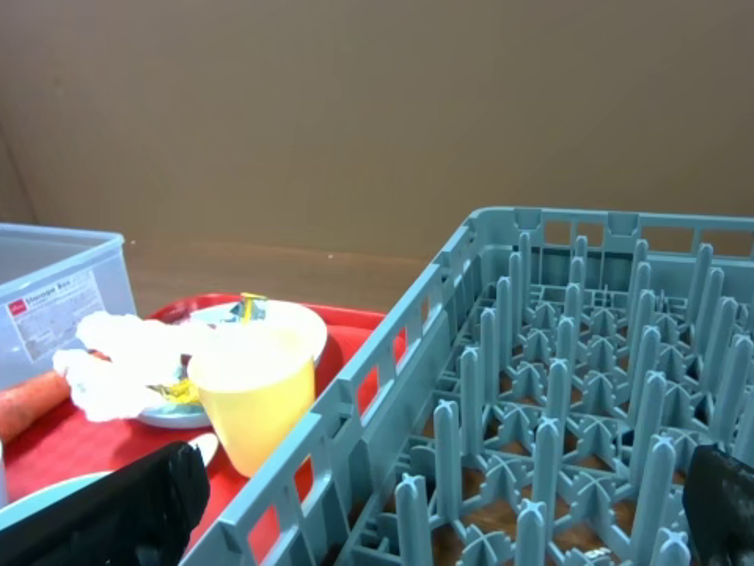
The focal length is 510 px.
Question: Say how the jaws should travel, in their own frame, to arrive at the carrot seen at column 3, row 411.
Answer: left: 31.9 cm / down: 16.6 cm / forward: 21.9 cm

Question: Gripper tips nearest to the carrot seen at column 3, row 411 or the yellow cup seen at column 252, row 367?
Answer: yellow cup

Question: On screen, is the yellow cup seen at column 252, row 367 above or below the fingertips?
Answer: above

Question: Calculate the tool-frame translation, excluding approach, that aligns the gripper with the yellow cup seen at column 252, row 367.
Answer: left: 12.7 cm / down: 12.1 cm

